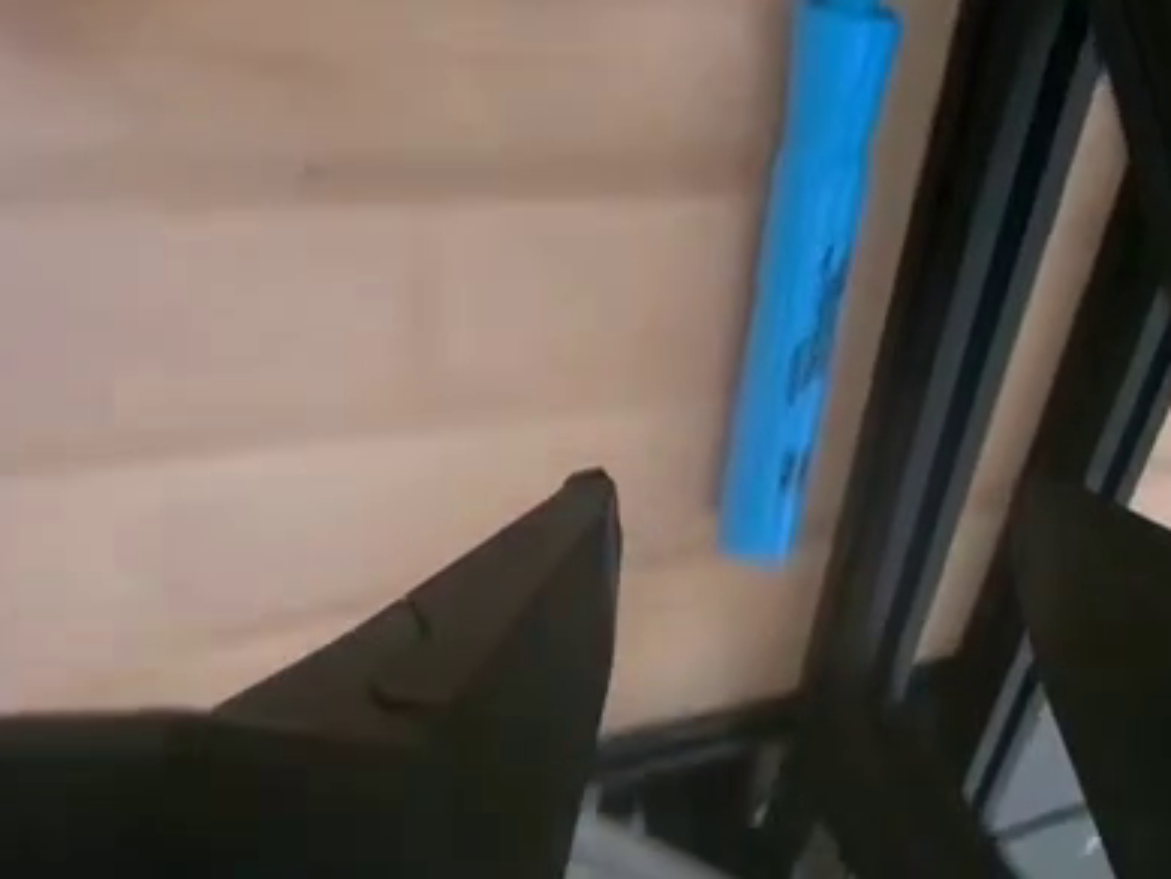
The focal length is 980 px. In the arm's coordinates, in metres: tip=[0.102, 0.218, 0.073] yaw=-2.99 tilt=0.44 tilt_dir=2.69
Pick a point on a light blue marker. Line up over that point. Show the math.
Light blue marker: at (802, 287)
Spot straight below the gripper: (617, 201)
Error right in the picture ≈ 0.032 m
Error up in the picture ≈ -0.018 m
Picture right, in the arm's axes = (cos(yaw), sin(yaw)) = (cos(-2.99), sin(-2.99)) = (-0.989, -0.151)
Picture up, in the arm's axes = (-sin(yaw), cos(yaw)) = (0.151, -0.989)
Move = error right × picture right + error up × picture up = 0.032 × (-0.989, -0.151) + (-0.018) × (0.151, -0.989) = (-0.034, 0.013) m
Target = tip + move = (0.102, 0.218) + (-0.034, 0.013) = (0.068, 0.231) m
Length of the move = √((-0.034)² + 0.013²) = 0.036 m
Lined up before moving (within 0.02 m)? 0.036 ≥ 0.02, so no
